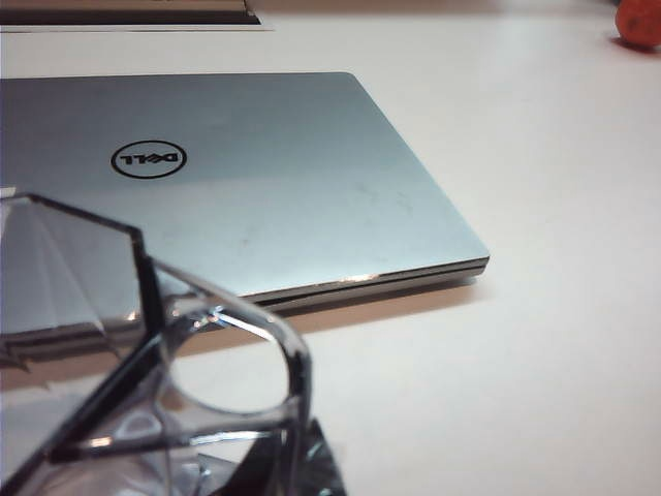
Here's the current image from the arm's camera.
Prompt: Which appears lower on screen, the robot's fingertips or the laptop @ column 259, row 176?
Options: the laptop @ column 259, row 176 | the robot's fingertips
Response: the robot's fingertips

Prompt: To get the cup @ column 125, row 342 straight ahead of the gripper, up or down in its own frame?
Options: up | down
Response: down

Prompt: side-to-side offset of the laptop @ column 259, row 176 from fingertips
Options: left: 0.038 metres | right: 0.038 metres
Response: left: 0.038 metres

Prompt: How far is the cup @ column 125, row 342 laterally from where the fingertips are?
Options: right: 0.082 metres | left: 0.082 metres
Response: left: 0.082 metres

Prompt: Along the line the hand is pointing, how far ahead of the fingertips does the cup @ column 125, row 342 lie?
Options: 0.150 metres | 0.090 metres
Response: 0.090 metres

